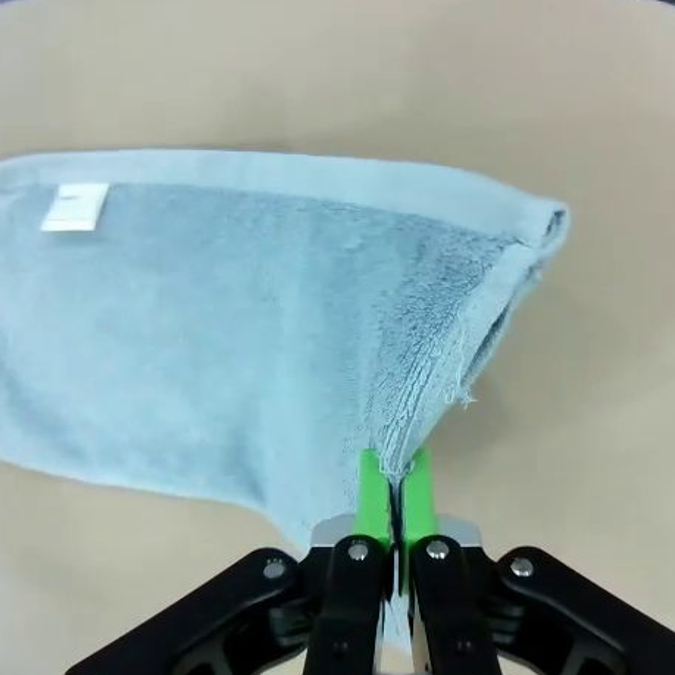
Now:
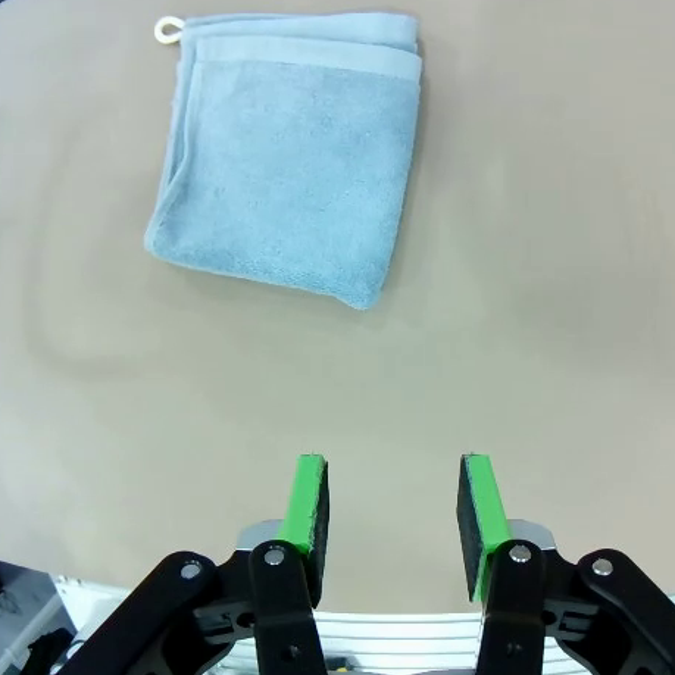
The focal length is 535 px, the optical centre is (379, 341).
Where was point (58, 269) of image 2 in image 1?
out of view
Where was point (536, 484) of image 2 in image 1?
out of view
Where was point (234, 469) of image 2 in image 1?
[60, 637]
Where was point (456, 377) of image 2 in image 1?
hidden
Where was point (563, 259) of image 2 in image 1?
hidden
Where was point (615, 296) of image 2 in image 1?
hidden
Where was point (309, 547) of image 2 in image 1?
on the gripper
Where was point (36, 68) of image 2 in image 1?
out of view
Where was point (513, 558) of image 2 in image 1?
on the gripper
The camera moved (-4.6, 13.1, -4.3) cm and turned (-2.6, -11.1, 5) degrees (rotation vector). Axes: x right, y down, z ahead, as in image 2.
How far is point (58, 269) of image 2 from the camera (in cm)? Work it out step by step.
In image 1: out of view, so can't triangulate
Depth by eye: about 39.1 cm
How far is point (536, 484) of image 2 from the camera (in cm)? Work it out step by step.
In image 1: out of view, so can't triangulate
Depth by eye: about 37.9 cm
